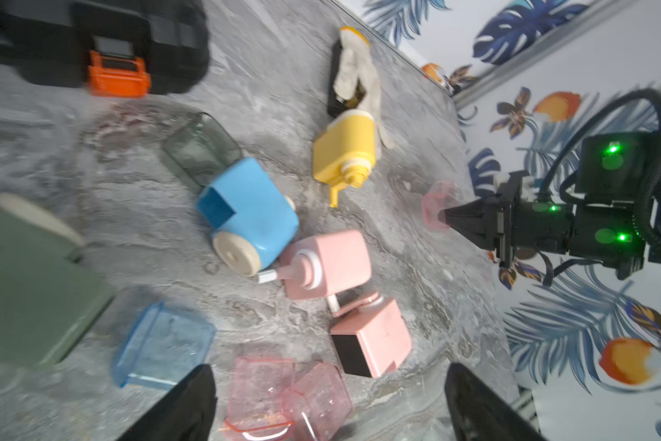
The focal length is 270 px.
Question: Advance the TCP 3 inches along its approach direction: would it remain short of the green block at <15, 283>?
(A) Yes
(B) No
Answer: (B)

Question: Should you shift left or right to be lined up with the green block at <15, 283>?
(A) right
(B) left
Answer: (B)

